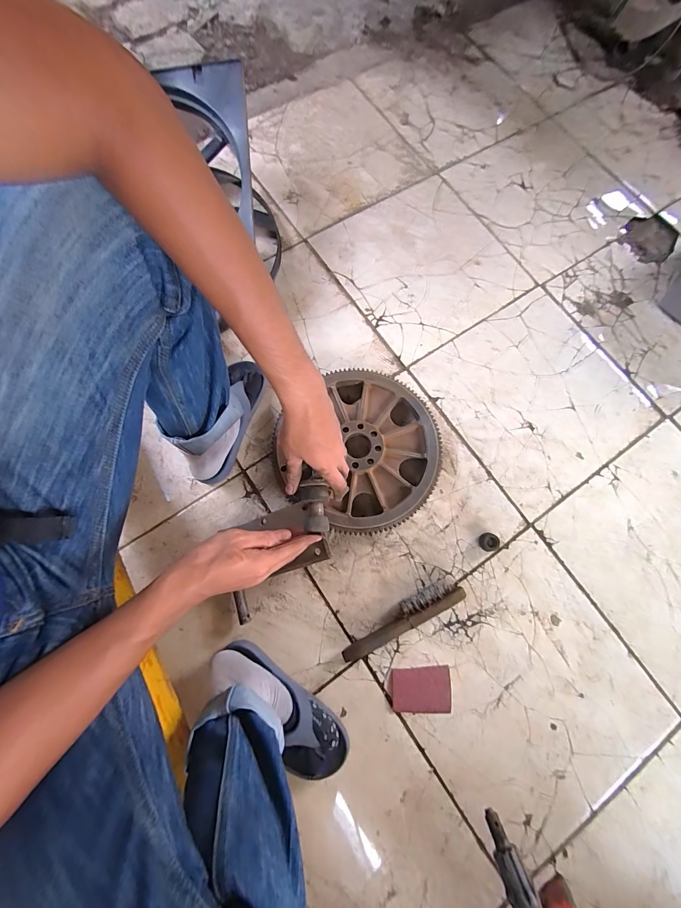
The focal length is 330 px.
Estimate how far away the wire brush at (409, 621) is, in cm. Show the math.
Edges: (341, 654), (460, 585)
True size across the view ≈ 24.3 cm
Size in the image = √((460 − 341)² + (654 − 585)²) = 138 px
Depth = focal length × true size / size in the image = 330 × 24.3 / 138 = 58.1 cm
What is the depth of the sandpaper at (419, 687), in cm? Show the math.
Edges: (387, 689), (451, 689)
True size across the view ≈ 11.2 cm
Size in the image = 451 − 387 = 64 px
Depth = focal length × true size / size in the image = 330 × 11.2 / 64 = 57.7 cm
